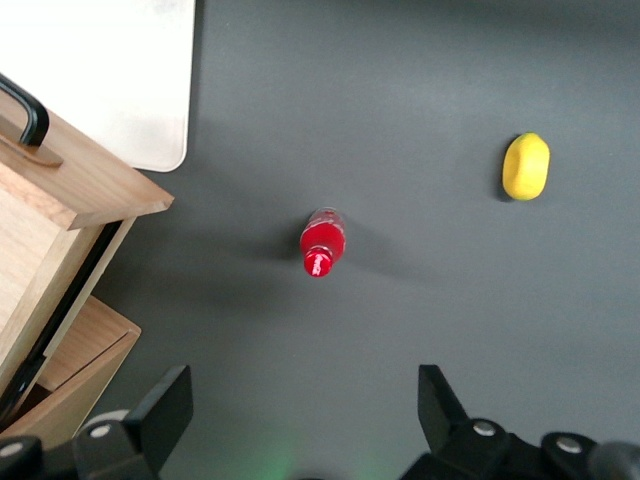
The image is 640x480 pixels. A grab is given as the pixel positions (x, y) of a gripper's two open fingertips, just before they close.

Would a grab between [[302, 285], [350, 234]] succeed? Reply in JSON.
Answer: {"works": true}

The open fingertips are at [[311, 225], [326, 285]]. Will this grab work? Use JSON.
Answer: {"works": true}

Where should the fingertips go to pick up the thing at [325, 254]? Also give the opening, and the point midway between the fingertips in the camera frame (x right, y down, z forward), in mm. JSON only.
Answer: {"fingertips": [[291, 262], [348, 247]], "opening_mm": 62, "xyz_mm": [-5, 16, 402]}

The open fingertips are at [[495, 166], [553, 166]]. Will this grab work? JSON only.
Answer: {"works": true}

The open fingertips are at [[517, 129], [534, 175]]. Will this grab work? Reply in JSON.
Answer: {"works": false, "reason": "finger_hits_object"}

